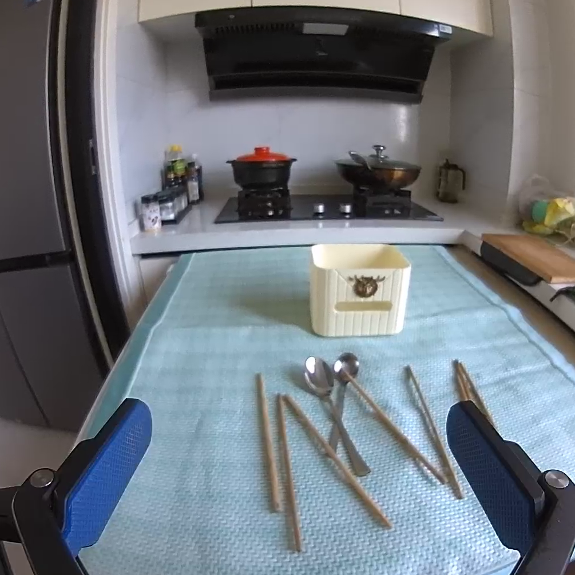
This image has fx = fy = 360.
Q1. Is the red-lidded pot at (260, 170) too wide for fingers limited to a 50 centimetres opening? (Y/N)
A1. N

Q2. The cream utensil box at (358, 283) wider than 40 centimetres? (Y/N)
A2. N

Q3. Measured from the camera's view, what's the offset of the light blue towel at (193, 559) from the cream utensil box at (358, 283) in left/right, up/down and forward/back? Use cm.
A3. 19.3 centimetres left, 26.9 centimetres down, 29.9 centimetres back

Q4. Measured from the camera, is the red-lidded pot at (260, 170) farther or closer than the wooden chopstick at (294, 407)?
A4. farther

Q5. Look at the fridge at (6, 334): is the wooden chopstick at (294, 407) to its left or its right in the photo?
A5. right

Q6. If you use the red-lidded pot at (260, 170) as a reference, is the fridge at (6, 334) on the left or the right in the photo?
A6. left

